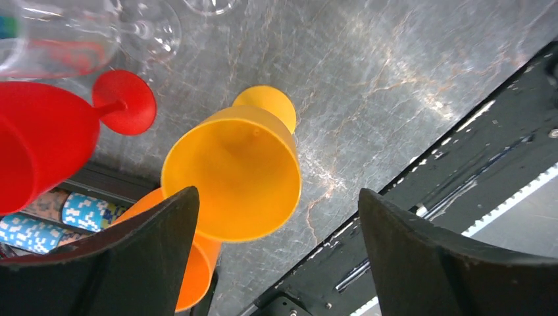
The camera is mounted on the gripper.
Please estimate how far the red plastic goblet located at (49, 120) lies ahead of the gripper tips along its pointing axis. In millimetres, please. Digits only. 60
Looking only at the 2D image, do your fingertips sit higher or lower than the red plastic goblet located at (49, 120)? lower
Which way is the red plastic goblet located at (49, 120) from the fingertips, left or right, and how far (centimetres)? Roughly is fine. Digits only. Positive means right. -15
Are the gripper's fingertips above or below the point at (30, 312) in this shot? above
